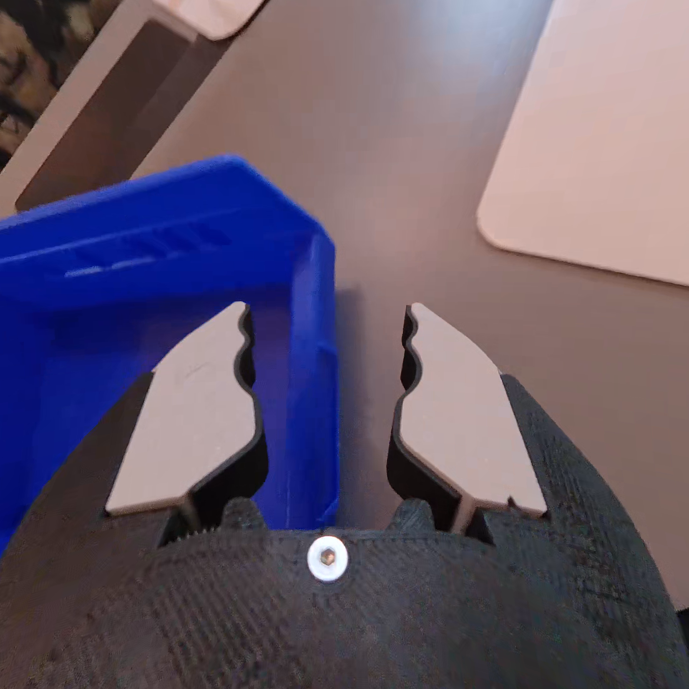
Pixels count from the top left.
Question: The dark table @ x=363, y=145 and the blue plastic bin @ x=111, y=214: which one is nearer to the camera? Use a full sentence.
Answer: Measured from the camera, the closer of the dark table @ x=363, y=145 and the blue plastic bin @ x=111, y=214 is the blue plastic bin.

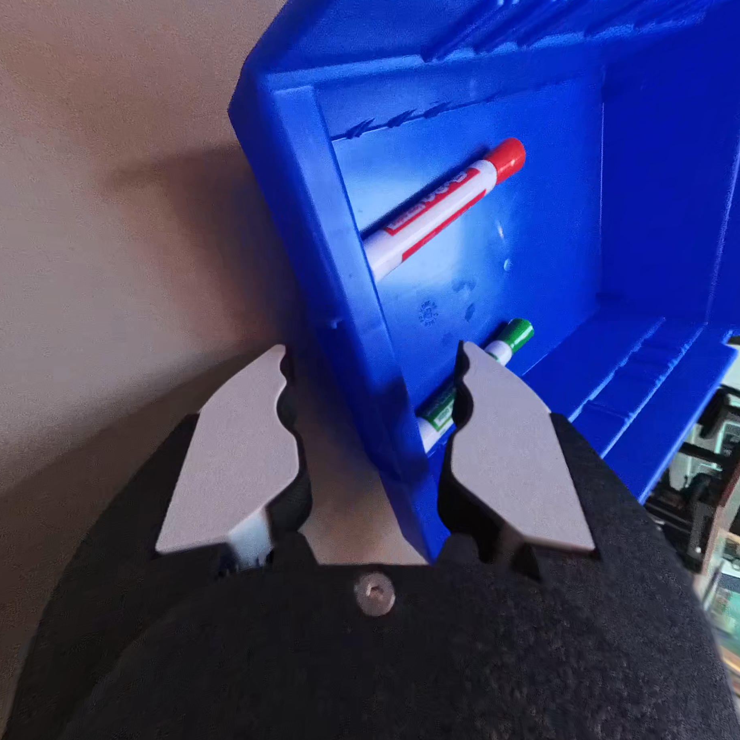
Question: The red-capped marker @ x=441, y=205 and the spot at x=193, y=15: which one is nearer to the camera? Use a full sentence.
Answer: Measured from the camera, the closer of the red-capped marker @ x=441, y=205 and the spot at x=193, y=15 is the spot at x=193, y=15.

